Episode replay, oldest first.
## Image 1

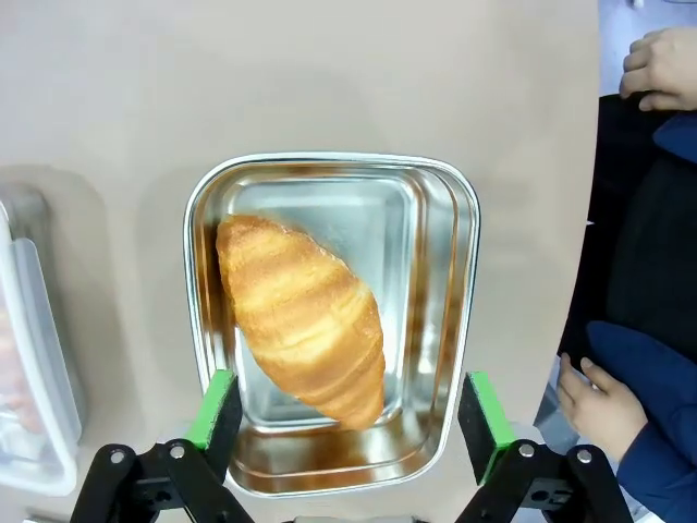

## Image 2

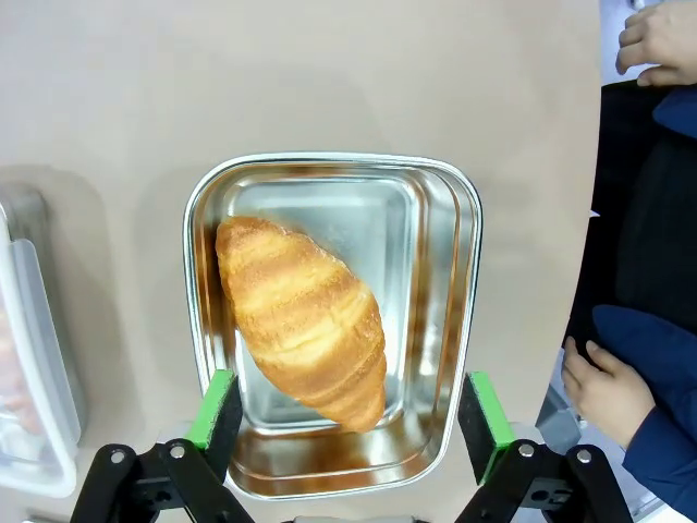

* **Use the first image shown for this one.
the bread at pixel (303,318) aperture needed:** 0.06 m
